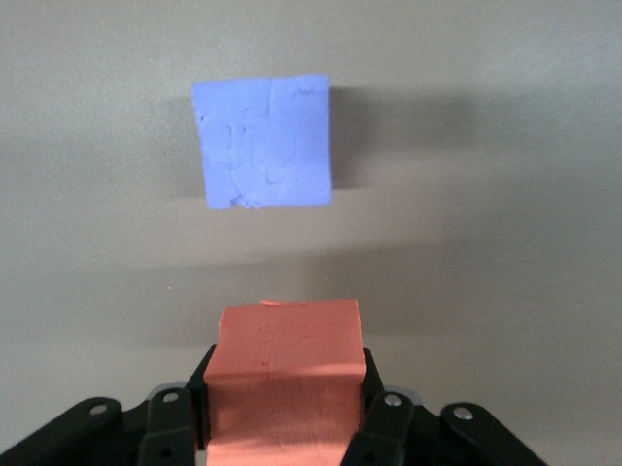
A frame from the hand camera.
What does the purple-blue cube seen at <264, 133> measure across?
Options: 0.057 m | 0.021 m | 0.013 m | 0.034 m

0.057 m

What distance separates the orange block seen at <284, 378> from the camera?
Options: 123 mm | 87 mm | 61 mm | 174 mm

123 mm

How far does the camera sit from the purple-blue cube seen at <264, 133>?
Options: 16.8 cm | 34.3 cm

16.8 cm

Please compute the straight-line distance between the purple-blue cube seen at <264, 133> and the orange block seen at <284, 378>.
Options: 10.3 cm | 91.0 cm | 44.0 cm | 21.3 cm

10.3 cm

